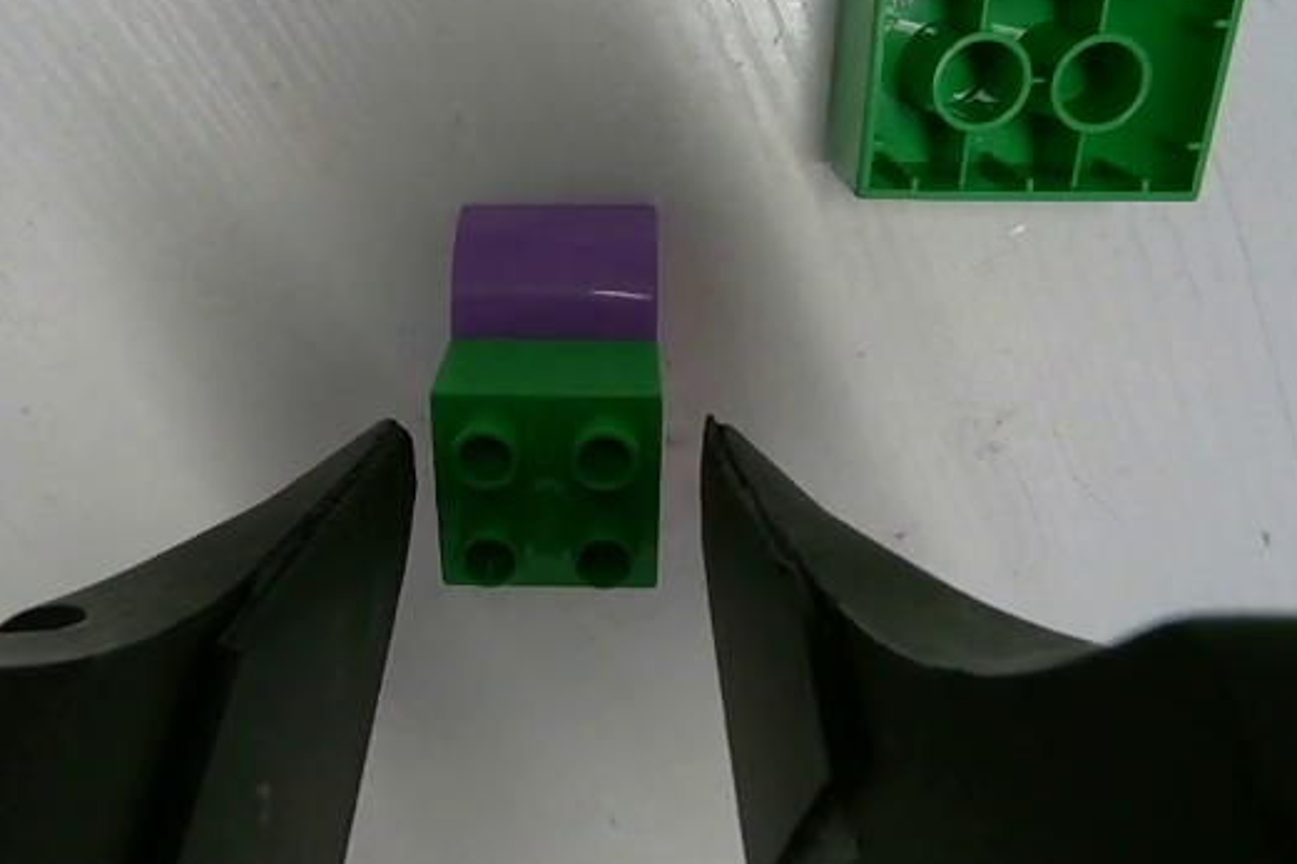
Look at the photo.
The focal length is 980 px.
Operator: If the larger green lego located at (1036, 80) and the small green lego located at (548, 461) traded places in a tray, with the larger green lego located at (1036, 80) moving to where the small green lego located at (548, 461) is, which way in the image would the larger green lego located at (1036, 80) move, left or right?
A. left
B. right
Robot: A
Operator: If pixels are streamed from the bottom row upward, does the larger green lego located at (1036, 80) arrive before the purple lego located at (558, 270)?
A. yes
B. no
Robot: B
Operator: With zero at the image's left edge, would a horizontal ruler reading at the larger green lego located at (1036, 80) exceed one at the purple lego located at (558, 270)?
A. no
B. yes
Robot: B
